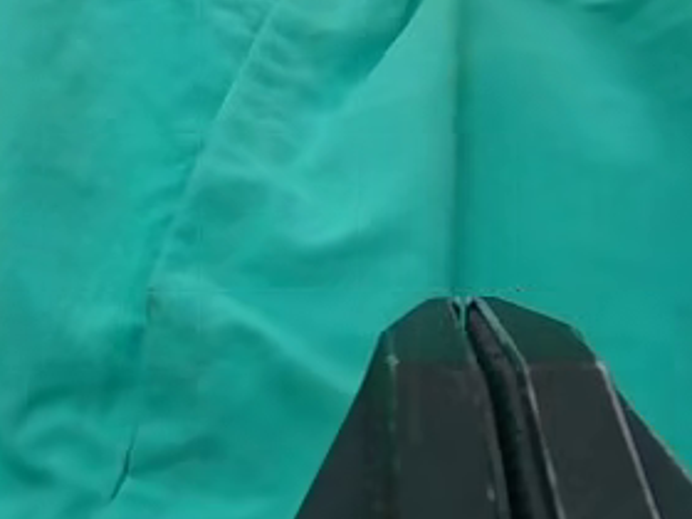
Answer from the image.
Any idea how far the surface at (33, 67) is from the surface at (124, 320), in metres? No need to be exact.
0.06 metres
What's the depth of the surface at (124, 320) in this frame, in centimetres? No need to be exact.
15 centimetres
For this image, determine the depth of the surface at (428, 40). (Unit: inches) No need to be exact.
7 inches
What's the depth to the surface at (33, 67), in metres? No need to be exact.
0.17 metres
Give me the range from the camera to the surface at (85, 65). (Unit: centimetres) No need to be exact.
18 centimetres
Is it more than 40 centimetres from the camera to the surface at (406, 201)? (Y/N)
N
